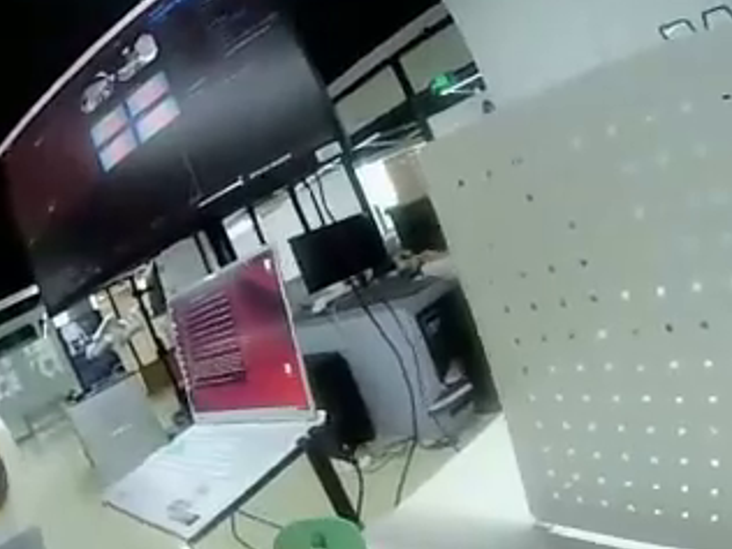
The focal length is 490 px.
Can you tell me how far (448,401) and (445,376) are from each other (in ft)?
0.447

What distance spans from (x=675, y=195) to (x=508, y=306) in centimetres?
16.2

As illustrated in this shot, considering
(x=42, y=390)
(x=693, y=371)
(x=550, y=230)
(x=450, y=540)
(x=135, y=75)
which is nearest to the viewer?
(x=693, y=371)

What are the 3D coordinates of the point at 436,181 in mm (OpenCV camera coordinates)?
(56, -74, 384)

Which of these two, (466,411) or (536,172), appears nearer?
(536,172)

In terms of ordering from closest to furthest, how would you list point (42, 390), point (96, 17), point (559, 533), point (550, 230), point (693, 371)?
point (693, 371), point (550, 230), point (559, 533), point (96, 17), point (42, 390)

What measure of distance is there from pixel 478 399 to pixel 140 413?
280.8cm

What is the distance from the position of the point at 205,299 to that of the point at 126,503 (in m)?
0.352

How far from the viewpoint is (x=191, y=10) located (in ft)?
1.841

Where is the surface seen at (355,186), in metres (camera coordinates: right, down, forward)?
(-0.095, -0.896, 4.935)

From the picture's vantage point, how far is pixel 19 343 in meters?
4.363

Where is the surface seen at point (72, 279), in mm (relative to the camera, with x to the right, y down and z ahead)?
(-476, -7, 702)

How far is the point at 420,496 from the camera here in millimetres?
564

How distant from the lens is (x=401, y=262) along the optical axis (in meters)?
3.484

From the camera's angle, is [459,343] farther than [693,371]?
Yes

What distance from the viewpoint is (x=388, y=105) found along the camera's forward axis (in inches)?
169.01

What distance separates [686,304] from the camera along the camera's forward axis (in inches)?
10.27

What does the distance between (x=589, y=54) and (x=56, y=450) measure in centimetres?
597.2

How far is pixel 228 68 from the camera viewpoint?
562 millimetres

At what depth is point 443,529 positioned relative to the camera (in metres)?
0.482

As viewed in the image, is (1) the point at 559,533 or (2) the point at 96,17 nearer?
(1) the point at 559,533

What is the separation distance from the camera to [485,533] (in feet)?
1.461

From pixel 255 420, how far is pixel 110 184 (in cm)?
42.5
